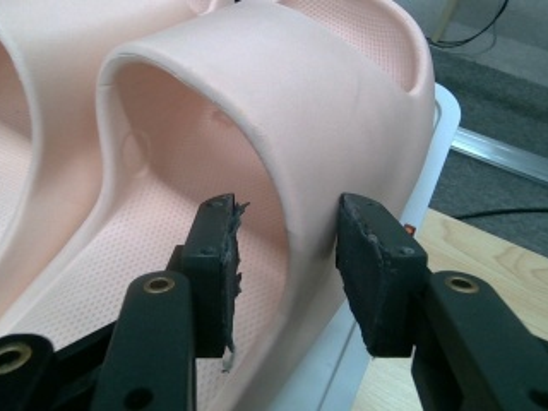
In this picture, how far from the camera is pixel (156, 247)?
Approximately 0.136 metres.

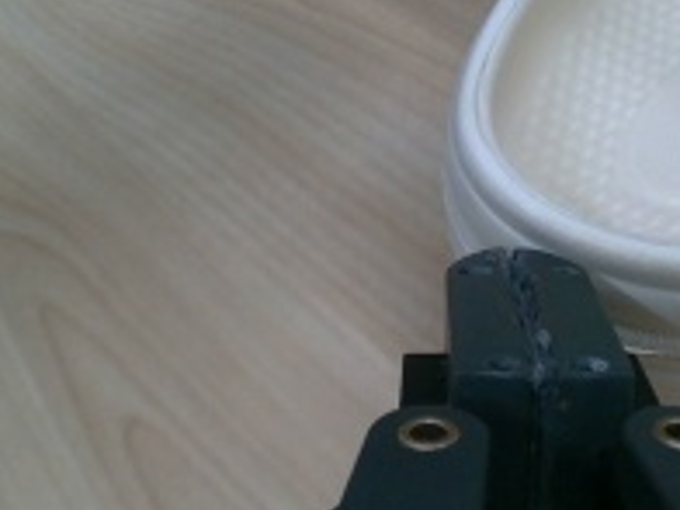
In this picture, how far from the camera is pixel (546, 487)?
Approximately 0.076 metres.

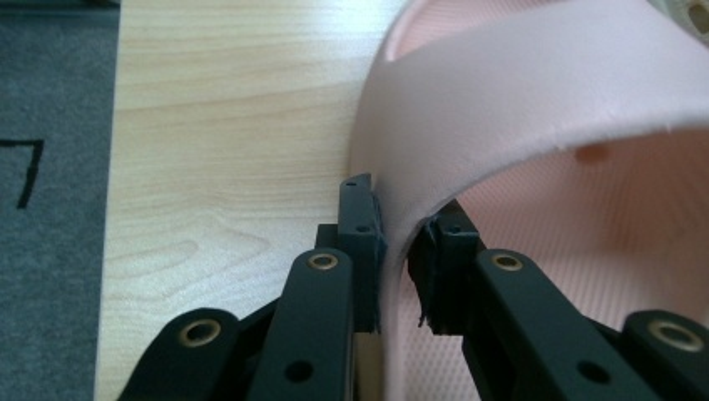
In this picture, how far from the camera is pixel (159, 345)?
Approximately 0.056 metres.

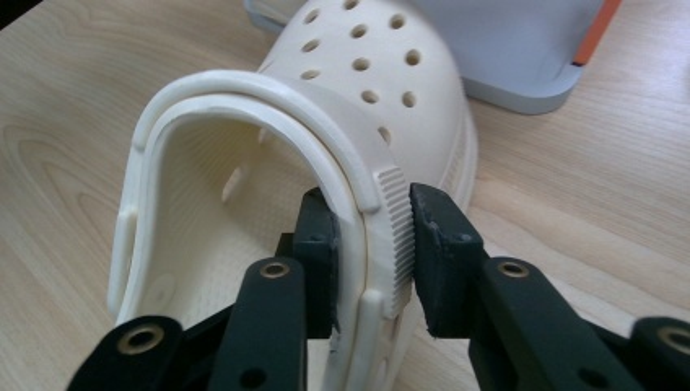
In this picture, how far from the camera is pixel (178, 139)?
Approximately 0.104 metres.

